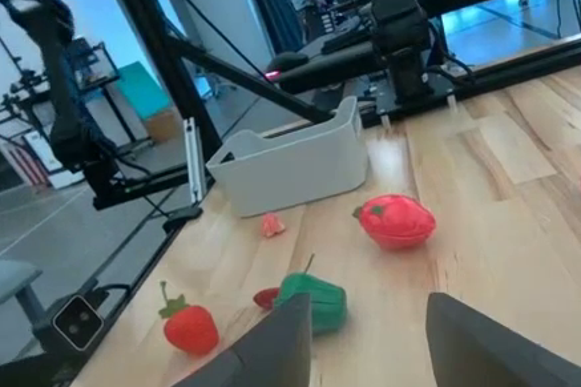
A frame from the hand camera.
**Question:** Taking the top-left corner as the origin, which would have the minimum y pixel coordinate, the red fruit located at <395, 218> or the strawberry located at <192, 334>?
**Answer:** the red fruit

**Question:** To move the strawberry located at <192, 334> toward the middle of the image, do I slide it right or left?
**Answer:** right

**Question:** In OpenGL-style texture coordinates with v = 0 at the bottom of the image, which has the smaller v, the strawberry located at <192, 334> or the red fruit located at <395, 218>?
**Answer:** the strawberry

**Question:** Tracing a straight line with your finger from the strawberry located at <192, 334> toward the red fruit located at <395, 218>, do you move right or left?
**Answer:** right

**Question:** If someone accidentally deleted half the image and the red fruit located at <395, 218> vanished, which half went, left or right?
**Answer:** right

